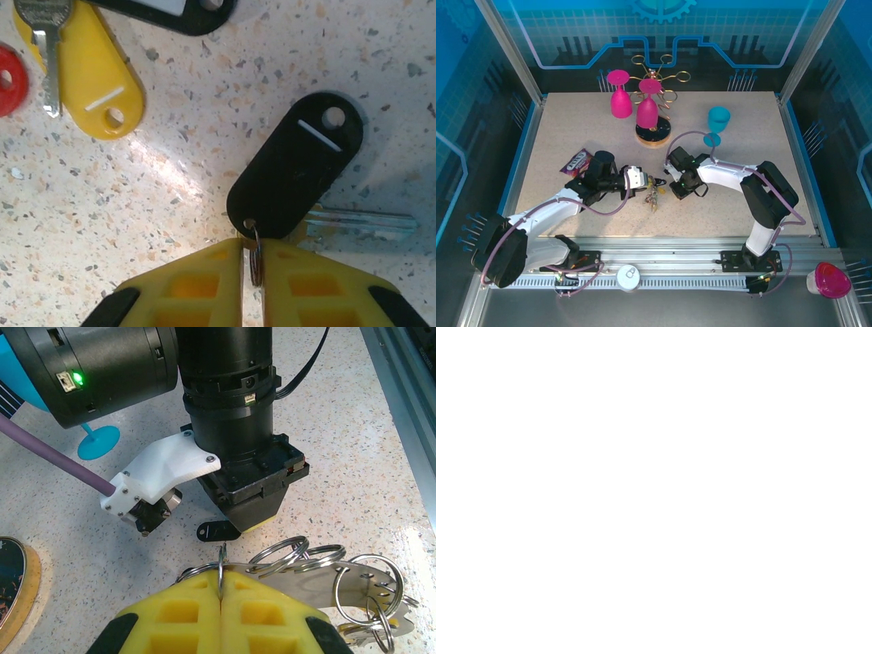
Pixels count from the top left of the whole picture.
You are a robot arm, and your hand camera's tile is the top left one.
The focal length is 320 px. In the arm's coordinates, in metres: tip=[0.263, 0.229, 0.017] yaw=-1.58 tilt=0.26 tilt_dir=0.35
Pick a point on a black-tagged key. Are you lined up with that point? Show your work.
Black-tagged key: at (298, 163)
Where the gripper would land: (253, 242)
Gap right in the image ≈ 0.013 m
Gap up in the image ≈ 0.028 m
Image right, in the arm's axes = (cos(yaw), sin(yaw)) = (cos(-1.58), sin(-1.58)) = (-0.009, -1.000)
Image up, in the arm's axes = (-sin(yaw), cos(yaw)) = (1.000, -0.009)
Move = gap right · image right + gap up · image up = 0.013 · (-0.009, -1.000) + 0.028 · (1.000, -0.009) = (0.028, -0.013) m
Target = tip + move = (0.263, 0.229) + (0.028, -0.013) = (0.291, 0.216) m
Distance to move = √(0.028² + (-0.013)²) = 0.031 m
Lined up (within 0.02 m)? 0.031 ≥ 0.02, so no
